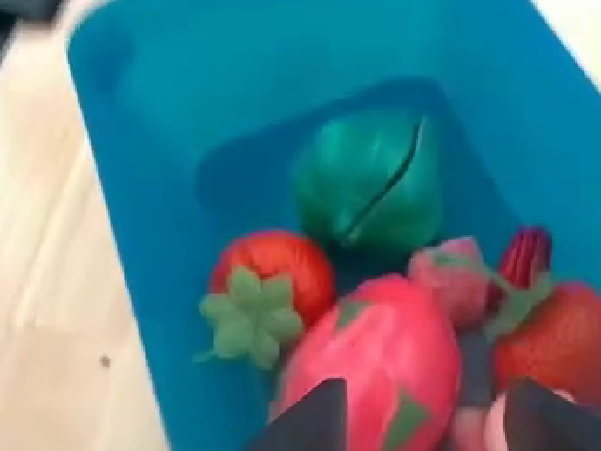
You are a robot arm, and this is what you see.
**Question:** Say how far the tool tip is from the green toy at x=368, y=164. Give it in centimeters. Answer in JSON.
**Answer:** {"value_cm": 8.5}

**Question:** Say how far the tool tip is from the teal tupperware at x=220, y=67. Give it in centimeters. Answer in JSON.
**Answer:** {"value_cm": 15.2}

